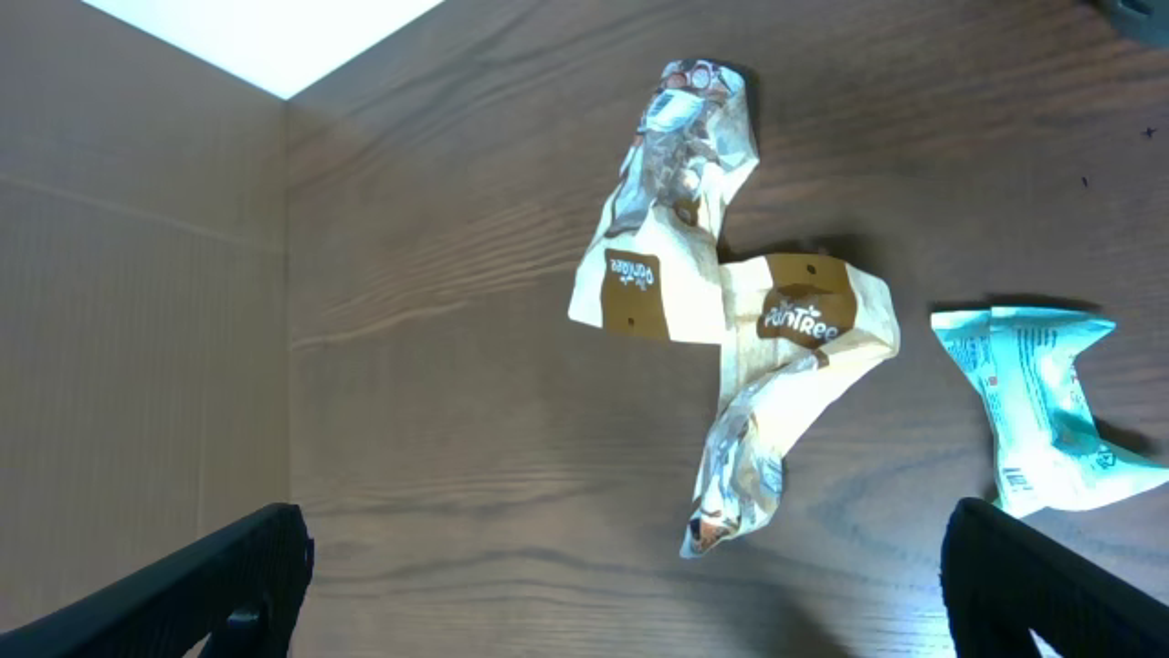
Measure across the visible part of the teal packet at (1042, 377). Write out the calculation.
Actual span ~ 11.2 cm
Opposite edges: (1017, 307), (1090, 508)
Span in pixels = sqrt((1090 - 1017)**2 + (508 - 307)**2) = 214 px
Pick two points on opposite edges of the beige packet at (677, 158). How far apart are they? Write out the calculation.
Actual span ~ 22.0 cm
Opposite edges: (643, 335), (697, 61)
Span in pixels = sqrt((697 - 643)**2 + (335 - 61)**2) = 279 px
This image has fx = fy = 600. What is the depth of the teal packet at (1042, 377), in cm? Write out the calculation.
Distance from the camera = focal length * actual span / span in pixels = 600 * 11.2 / 214 = 31.4 cm
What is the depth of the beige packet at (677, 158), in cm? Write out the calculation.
Distance from the camera = focal length * actual span / span in pixels = 600 * 22.0 / 279 = 47.3 cm
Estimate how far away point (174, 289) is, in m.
0.628
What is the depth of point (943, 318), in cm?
36.6
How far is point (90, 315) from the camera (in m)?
0.561
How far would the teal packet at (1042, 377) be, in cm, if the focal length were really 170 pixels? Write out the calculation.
Distance from the camera = focal length * actual span / span in pixels = 170 * 11.2 / 214 = 8.9 cm
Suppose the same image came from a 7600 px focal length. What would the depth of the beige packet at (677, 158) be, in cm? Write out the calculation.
Distance from the camera = focal length * actual span / span in pixels = 7600 * 22.0 / 279 = 599.3 cm
